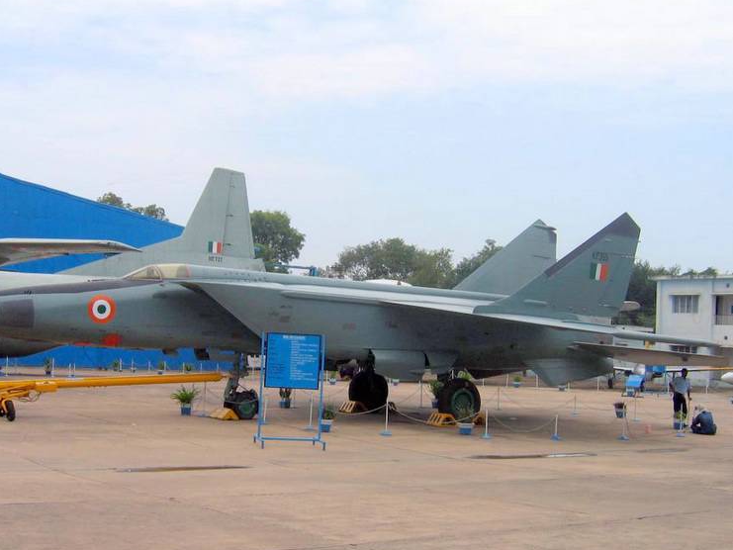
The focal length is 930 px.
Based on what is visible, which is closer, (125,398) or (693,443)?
(693,443)

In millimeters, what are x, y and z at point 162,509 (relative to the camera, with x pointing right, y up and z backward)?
(-1726, -1992, -7755)

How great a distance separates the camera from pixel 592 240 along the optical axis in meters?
19.3

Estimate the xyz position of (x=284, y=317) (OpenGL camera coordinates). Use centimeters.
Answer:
(-150, -77, -1691)

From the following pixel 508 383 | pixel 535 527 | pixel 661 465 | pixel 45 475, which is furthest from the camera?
pixel 508 383

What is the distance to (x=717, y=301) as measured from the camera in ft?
189

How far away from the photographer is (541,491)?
1017cm

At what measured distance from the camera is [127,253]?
101 feet

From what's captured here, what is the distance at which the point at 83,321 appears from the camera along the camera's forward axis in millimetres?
15709

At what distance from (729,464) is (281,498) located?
8.16 m

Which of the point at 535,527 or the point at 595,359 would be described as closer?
the point at 535,527

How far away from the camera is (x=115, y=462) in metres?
10.7

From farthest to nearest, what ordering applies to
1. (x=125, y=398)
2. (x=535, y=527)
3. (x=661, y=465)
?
(x=125, y=398) > (x=661, y=465) > (x=535, y=527)

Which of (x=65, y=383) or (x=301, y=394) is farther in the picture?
(x=301, y=394)

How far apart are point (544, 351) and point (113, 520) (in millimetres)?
12995

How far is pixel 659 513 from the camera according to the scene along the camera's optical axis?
8.99m

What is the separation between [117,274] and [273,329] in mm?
13578

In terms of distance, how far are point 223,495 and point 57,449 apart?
3757mm

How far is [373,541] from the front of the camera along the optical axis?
276 inches

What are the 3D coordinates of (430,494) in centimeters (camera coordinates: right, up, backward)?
(66, -225, -956)

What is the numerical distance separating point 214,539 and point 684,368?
17.3 meters

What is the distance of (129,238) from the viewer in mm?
38795

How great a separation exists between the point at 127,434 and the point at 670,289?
50657 millimetres
